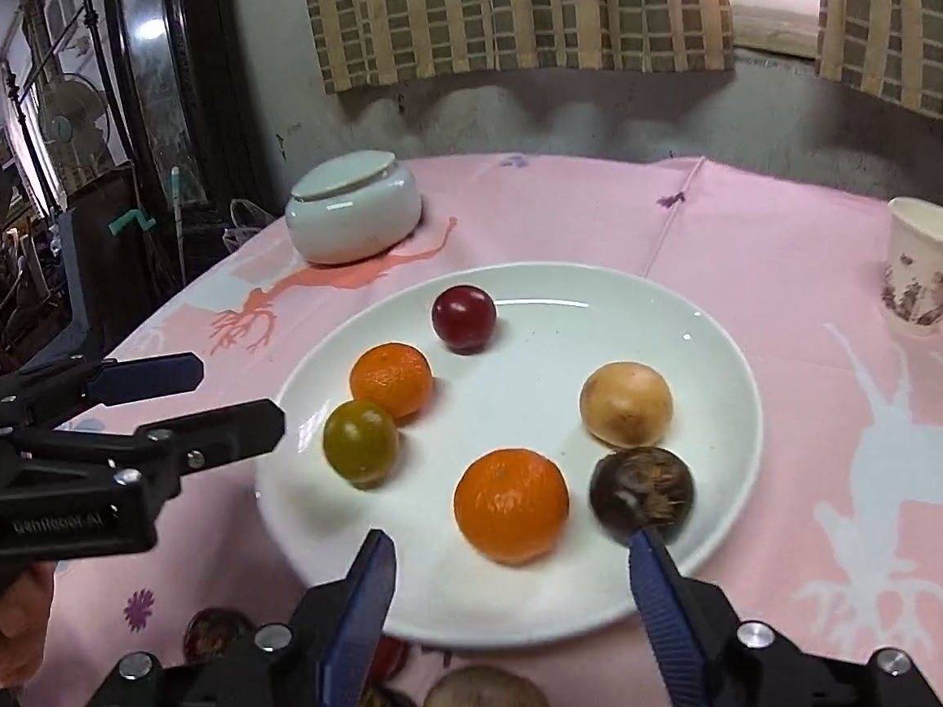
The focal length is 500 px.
Prompt: Tell me if the orange @ column 510, row 500 would slide into a 0.11 metres opening without touching the sides. Reply YES or NO.
Response: YES

Prompt: What distance separates the orange @ column 510, row 500 from the camera? [meters]
Response: Along the camera's viewing axis, the orange @ column 510, row 500 is 0.184 metres out.

Prompt: Can you estimate how far the paper cup @ column 929, row 251 is from the white plate @ column 569, row 321? [meters]
Response: The distance from the white plate @ column 569, row 321 to the paper cup @ column 929, row 251 is 0.254 metres.

